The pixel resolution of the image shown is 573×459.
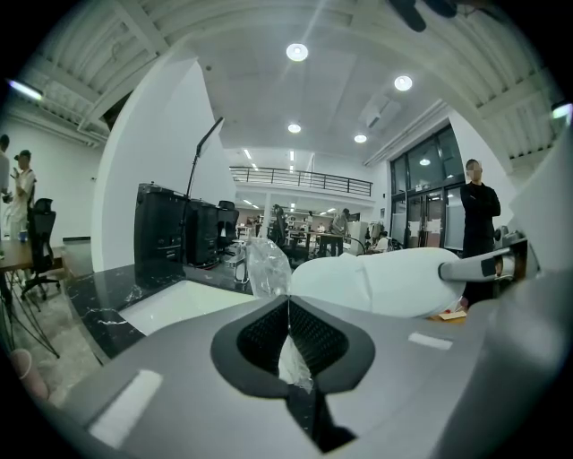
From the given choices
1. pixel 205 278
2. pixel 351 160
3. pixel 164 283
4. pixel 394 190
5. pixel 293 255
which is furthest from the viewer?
pixel 351 160

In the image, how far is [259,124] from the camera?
515.3cm

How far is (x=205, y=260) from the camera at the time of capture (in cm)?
182.7

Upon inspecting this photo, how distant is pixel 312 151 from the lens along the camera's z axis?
21.042ft

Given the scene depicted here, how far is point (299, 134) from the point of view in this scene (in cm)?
546.5

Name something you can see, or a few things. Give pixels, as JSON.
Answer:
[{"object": "thin film", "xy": [267, 265]}, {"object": "slipper", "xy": [386, 279]}]

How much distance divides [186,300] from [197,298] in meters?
0.036

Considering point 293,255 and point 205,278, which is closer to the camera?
point 205,278

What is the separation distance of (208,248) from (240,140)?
265.45 inches

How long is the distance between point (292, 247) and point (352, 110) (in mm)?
5490

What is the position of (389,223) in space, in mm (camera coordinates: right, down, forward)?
(4458, -245, 5023)

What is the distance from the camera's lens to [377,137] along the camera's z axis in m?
4.486

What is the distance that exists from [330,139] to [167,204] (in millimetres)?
6696

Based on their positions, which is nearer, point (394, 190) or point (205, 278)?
point (205, 278)

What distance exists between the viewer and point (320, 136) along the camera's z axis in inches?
212.90

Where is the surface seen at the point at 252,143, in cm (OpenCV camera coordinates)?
(-175.1, -456.2, 641.9)

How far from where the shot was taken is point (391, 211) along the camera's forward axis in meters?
5.036

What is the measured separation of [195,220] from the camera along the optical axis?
1687mm
